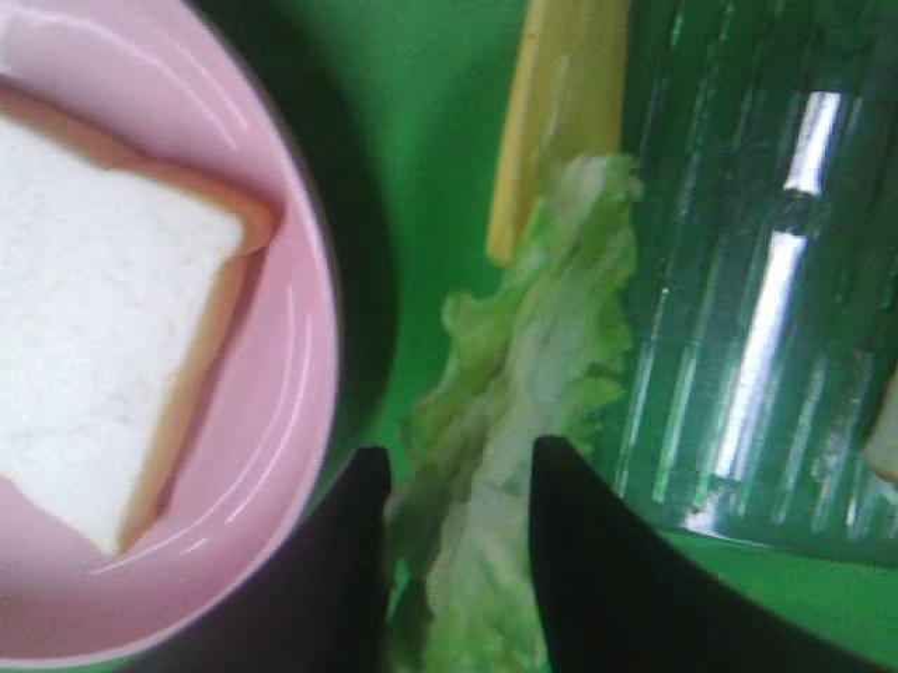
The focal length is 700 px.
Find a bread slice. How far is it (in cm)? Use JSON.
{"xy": [126, 246], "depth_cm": 17.7}
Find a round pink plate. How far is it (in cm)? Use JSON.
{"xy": [135, 66], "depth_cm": 18.1}
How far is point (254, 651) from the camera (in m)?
0.06
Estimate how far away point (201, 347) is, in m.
0.19
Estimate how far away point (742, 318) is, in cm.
18.3
